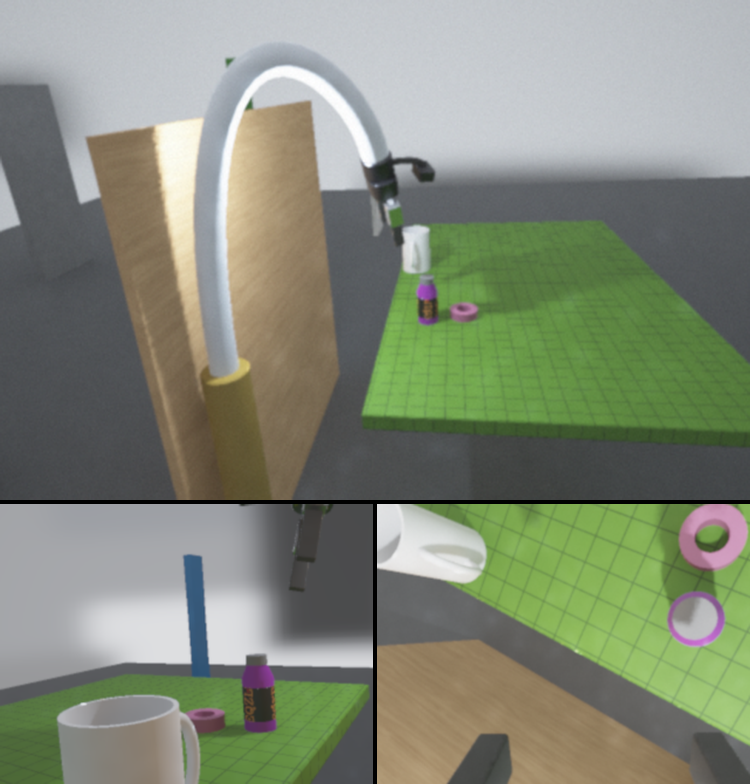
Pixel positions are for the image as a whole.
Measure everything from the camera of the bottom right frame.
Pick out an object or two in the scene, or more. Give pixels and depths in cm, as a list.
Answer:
- mug (415, 540): 31.4 cm
- bottle (696, 619): 19.3 cm

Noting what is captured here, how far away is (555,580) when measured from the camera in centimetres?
35.7

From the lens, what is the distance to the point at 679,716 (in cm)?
91.9

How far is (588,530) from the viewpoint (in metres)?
0.334

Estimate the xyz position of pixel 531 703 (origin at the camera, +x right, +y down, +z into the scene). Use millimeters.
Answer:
(-92, 184, 925)

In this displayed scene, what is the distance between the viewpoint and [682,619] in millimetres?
197

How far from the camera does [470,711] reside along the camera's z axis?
770 millimetres

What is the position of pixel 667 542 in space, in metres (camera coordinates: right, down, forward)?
(0.112, -0.108, 0.295)

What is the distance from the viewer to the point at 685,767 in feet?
2.906

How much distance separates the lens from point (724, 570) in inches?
10.70

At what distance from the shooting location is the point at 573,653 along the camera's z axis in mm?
1078
